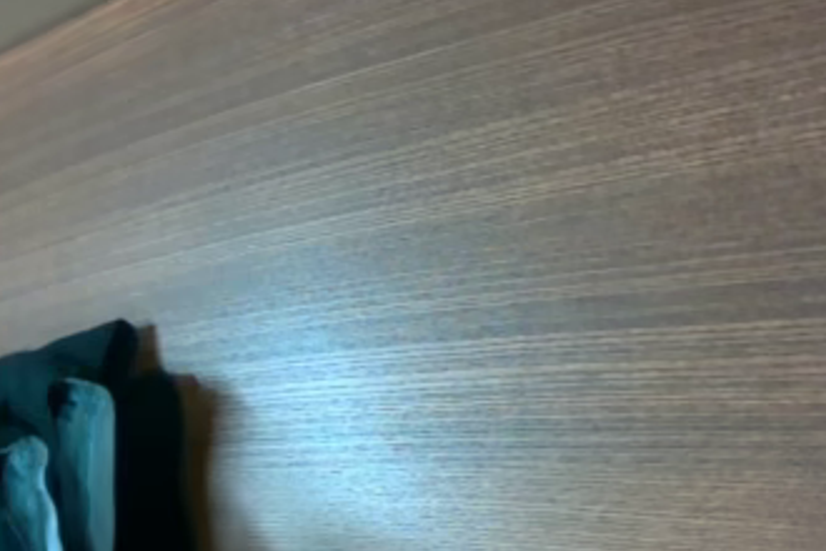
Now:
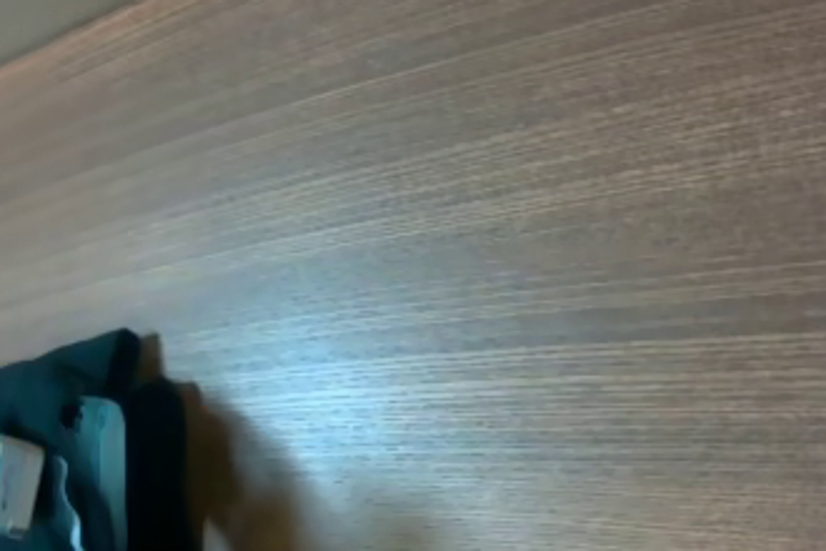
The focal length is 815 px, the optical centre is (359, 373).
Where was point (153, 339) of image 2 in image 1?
[150, 330]
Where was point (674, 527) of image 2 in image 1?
[673, 514]
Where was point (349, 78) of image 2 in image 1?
[345, 66]
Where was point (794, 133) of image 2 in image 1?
[793, 118]
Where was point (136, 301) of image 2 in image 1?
[133, 292]
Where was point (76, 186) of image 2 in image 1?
[72, 177]
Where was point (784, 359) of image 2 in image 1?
[783, 345]
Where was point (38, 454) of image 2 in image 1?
moved
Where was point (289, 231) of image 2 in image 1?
[285, 221]
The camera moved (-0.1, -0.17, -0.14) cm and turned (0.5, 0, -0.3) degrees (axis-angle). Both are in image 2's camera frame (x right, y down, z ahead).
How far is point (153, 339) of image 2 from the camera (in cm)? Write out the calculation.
In image 1: (150, 330)
Lens distortion: small
With the camera's turn undone = (150, 330) rotated by (-0.5, 0, 0.3) degrees = (150, 336)
Disparity in x = 150 - 153 = -3 px, too small to triangulate
Estimated depth ≈ 45.0 cm
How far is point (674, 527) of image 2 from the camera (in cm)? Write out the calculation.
In image 1: (673, 514)
Lens distortion: small
With the camera's turn undone = (673, 514) rotated by (-0.5, 0, 0.3) degrees = (673, 523)
Disparity in y = 523 - 527 = -4 px, too small to triangulate
Estimated depth ≈ 29.4 cm
